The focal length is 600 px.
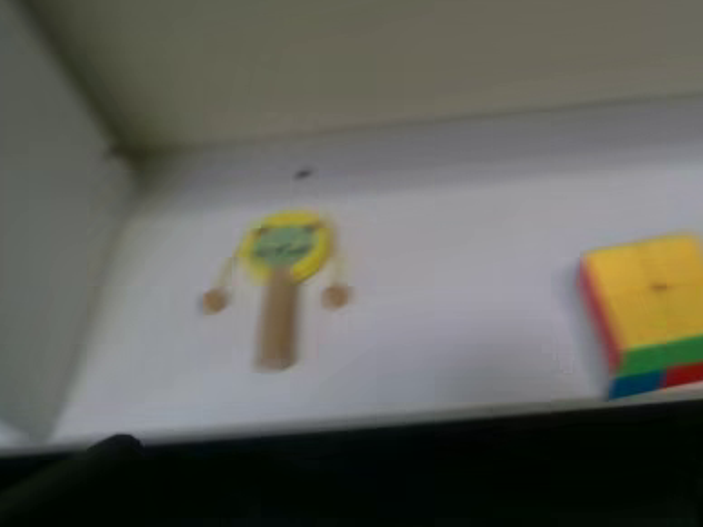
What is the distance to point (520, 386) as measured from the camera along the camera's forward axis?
10.65 inches

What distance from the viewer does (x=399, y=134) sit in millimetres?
391

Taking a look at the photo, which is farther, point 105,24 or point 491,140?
point 491,140

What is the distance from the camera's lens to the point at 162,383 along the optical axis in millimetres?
311

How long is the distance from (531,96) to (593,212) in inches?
3.78

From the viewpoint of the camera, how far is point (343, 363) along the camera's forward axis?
0.976 ft

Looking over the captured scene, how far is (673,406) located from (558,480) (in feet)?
0.307

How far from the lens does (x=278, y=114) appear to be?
1.283 ft

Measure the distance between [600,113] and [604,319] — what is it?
0.621 feet

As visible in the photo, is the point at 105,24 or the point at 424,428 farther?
the point at 105,24

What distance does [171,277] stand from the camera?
13.92 inches

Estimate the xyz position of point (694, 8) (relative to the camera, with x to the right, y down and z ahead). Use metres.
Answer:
(0.197, -0.148, 0.318)

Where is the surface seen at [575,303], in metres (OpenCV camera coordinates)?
(0.115, 0.020, 0.292)

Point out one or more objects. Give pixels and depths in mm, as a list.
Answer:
- drum (283, 279): 328 mm
- cube (658, 316): 224 mm

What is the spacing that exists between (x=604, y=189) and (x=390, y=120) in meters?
0.145

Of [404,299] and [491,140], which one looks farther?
[491,140]

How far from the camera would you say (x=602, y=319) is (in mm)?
241

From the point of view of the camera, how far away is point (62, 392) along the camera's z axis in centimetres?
31.7
